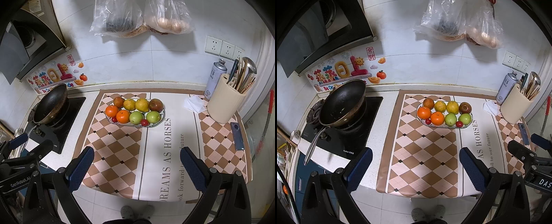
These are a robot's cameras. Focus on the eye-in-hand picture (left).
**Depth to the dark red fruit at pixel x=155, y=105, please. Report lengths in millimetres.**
Around 444 millimeters

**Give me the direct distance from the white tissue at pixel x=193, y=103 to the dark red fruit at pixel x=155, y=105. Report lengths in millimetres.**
Around 212 millimeters

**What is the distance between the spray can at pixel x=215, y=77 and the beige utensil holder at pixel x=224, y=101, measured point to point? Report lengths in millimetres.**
Around 142 millimeters

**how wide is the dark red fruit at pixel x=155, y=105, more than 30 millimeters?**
Yes

